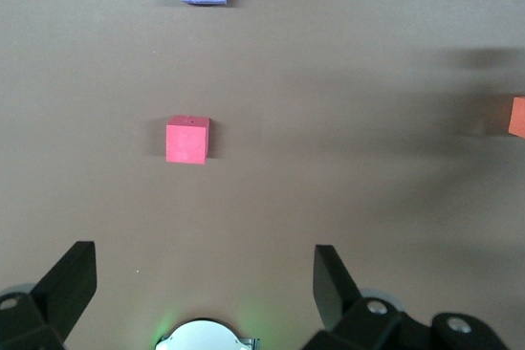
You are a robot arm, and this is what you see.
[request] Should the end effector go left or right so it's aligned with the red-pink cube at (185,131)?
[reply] left
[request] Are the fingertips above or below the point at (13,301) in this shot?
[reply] above
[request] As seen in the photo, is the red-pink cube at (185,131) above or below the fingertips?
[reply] above
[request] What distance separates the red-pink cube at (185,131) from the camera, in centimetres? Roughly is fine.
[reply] about 55 centimeters
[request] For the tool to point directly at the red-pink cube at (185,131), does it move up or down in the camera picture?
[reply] up
